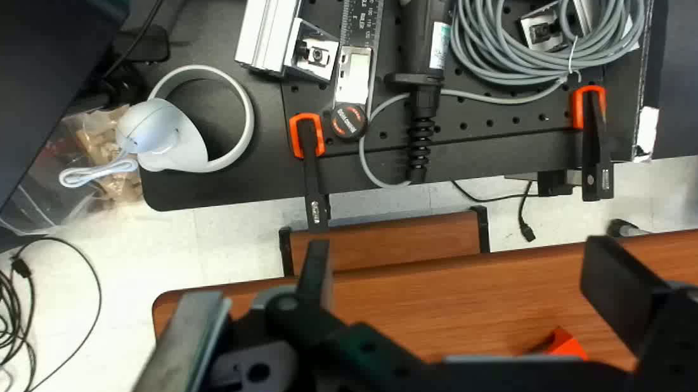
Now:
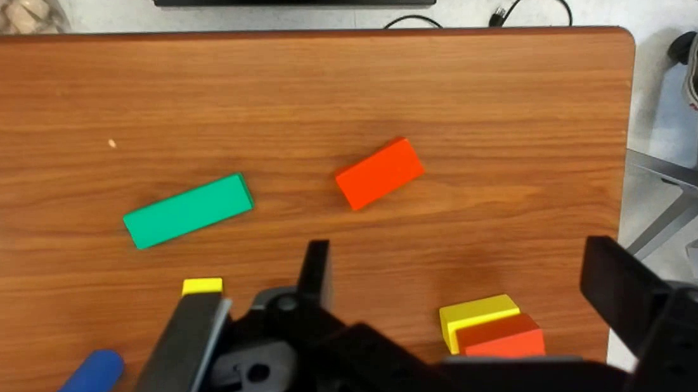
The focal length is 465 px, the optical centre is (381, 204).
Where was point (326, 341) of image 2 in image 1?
on the gripper
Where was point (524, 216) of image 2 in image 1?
hidden
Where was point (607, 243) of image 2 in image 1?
on the gripper
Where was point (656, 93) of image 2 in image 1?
out of view
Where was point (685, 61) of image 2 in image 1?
out of view
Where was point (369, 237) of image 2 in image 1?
out of view
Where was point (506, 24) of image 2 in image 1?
hidden
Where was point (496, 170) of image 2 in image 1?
hidden
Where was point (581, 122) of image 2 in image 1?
hidden
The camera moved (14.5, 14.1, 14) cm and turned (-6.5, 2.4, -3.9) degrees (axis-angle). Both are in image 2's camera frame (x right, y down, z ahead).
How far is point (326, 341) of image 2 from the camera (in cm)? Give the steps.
Match in image 1: it moves with the camera, so can't triangulate
Depth ~ 9.2 cm
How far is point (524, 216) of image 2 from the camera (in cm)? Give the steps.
Match in image 1: hidden, so can't triangulate
Depth ~ 40.1 cm
